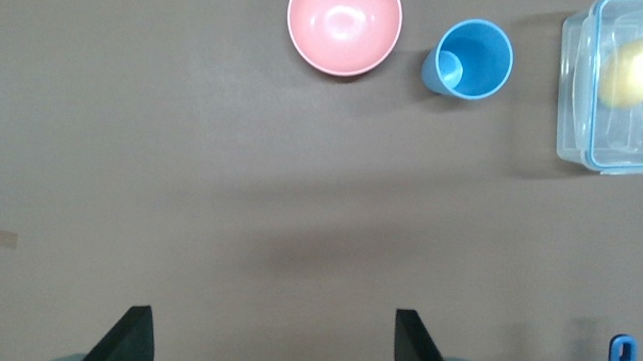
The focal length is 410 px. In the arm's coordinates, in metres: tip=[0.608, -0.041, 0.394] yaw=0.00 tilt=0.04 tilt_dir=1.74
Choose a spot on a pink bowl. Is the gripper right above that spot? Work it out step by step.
Pink bowl: at (344, 15)
Going straight down, the gripper lands at: (296, 190)
Offset right in the image ≈ 0.064 m
Offset up in the image ≈ 0.225 m
Image right, in the arm's axes = (cos(yaw), sin(yaw)) = (cos(0.00), sin(0.00)) = (1.000, 0.000)
Image up, in the arm's axes = (-sin(yaw), cos(yaw)) = (0.000, 1.000)
Move = offset right * image right + offset up * image up = 0.064 * (1.000, 0.000) + 0.225 * (0.000, 1.000) = (0.064, 0.225) m
Target = tip + move = (0.608, -0.041) + (0.064, 0.225) = (0.672, 0.184) m
Length of the move = sqrt(0.064^2 + 0.225^2) = 0.234 m
Lined up (within 0.02 m)? 0.234 >= 0.02, so no
